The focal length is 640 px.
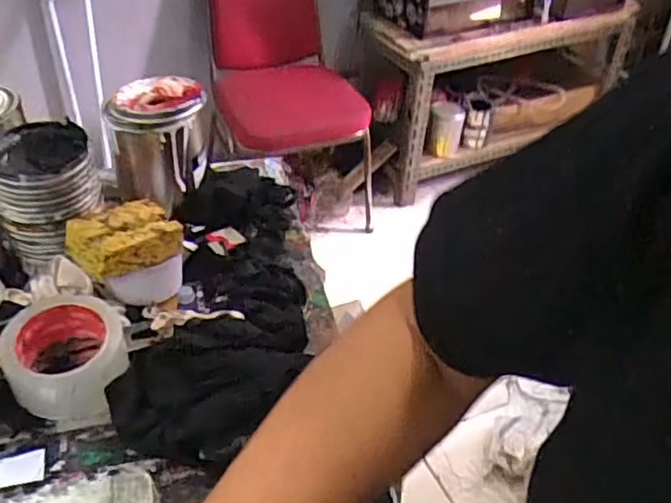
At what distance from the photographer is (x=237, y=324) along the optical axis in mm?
600

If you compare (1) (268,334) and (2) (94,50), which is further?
(2) (94,50)

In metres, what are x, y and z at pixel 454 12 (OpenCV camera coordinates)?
(0.375, -0.760, 2.046)

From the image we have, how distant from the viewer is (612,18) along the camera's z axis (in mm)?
2304

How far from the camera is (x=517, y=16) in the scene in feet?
7.100

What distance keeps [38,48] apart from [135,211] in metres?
1.544

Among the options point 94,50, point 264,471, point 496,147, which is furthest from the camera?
point 496,147

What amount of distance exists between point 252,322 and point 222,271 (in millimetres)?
103

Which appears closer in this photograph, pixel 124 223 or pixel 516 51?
pixel 124 223

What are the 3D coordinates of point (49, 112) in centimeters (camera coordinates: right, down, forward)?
(-97.1, -47.0, 209.7)

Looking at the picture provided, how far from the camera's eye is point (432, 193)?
230.0 cm

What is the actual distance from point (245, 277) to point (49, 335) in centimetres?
20.7

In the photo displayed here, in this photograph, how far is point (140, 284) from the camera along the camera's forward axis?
63.6 cm

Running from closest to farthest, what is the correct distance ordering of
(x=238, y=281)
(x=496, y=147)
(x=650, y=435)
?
(x=650, y=435)
(x=238, y=281)
(x=496, y=147)

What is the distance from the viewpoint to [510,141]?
243.4 cm

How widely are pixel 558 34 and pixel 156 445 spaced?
209.1 cm

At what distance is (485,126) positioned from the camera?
2.288m

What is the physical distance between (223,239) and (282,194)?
10.8 centimetres

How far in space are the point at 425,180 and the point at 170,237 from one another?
5.716ft

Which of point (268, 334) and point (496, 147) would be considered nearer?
point (268, 334)

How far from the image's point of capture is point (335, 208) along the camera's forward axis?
2283 millimetres

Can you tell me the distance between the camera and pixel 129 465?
52.2 centimetres

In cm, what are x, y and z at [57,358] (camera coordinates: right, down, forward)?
(-26.1, 10.1, 58.2)
